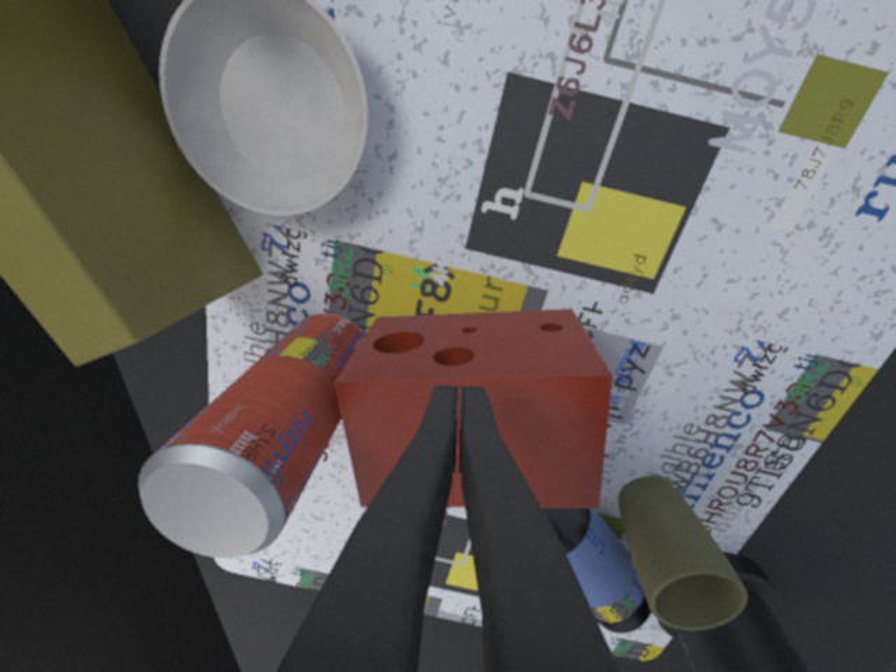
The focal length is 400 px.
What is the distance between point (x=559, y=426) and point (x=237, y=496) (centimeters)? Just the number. 12.9
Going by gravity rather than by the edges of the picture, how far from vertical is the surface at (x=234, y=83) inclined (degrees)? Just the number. 90
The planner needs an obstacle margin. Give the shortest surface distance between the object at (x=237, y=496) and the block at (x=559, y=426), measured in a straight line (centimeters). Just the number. 0.6
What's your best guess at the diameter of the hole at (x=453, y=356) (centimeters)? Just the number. 2.0
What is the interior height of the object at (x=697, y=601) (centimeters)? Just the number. 7.3
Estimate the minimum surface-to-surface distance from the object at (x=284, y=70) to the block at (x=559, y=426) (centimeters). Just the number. 7.0
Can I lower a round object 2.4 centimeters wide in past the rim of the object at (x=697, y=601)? Yes.
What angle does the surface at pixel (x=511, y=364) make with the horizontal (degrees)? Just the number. 90
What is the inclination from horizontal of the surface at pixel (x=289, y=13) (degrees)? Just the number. 50
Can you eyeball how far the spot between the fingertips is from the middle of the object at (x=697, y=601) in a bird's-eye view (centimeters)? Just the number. 19.9
